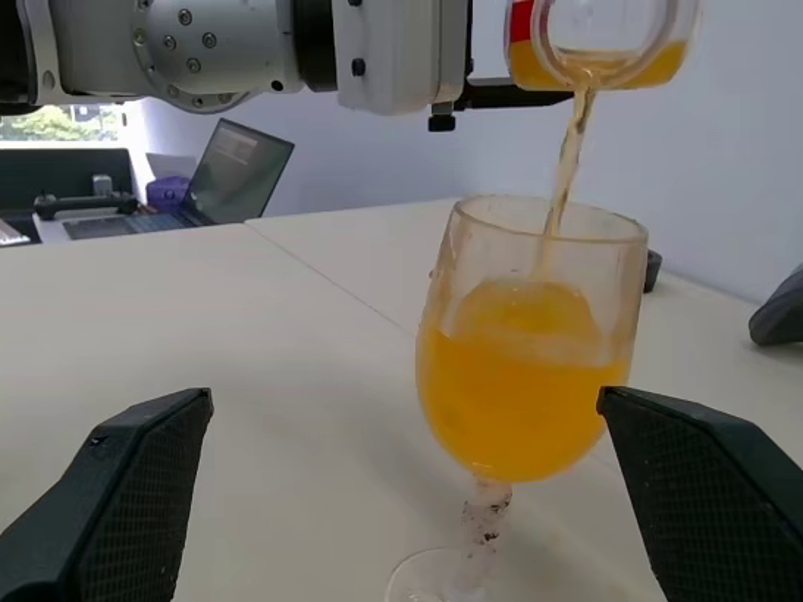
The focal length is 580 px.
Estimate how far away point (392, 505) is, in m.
0.303
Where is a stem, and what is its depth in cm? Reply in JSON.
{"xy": [483, 513], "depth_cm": 22.0}
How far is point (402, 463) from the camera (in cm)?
33.4
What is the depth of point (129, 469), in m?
0.070
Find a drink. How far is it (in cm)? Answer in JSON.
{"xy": [510, 381], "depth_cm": 17.5}
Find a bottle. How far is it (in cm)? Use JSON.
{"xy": [546, 57], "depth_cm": 16.6}
